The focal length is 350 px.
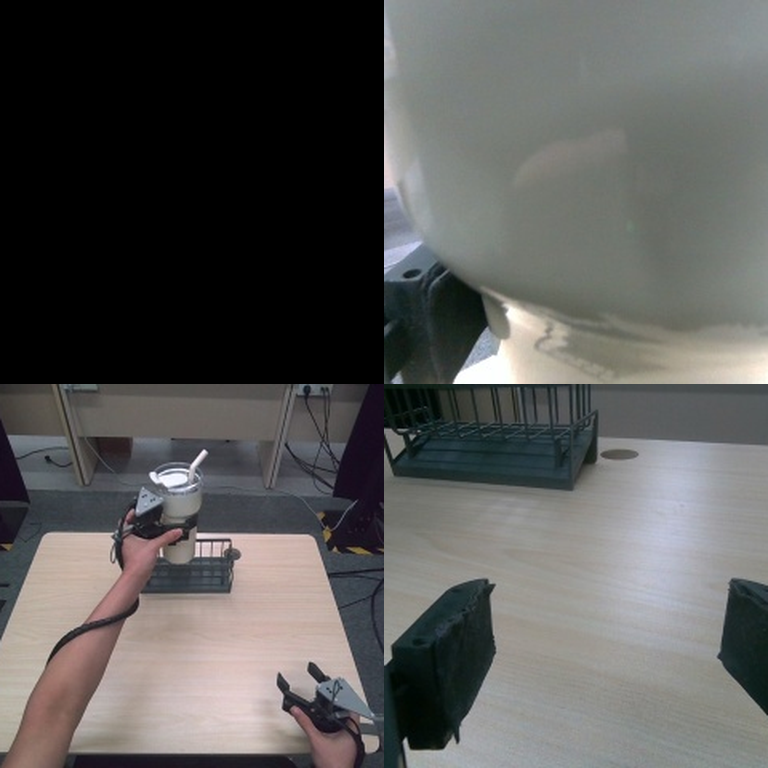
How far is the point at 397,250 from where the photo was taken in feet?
5.24

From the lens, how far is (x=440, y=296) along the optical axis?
0.247 feet

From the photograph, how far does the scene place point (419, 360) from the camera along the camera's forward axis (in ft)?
0.25

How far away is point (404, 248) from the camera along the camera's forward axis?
1.61 m

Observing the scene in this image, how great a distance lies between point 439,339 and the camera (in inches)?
2.96

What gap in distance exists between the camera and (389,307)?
0.07 metres

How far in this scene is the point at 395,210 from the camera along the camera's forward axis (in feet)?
6.26

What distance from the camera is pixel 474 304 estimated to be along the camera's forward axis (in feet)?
0.28
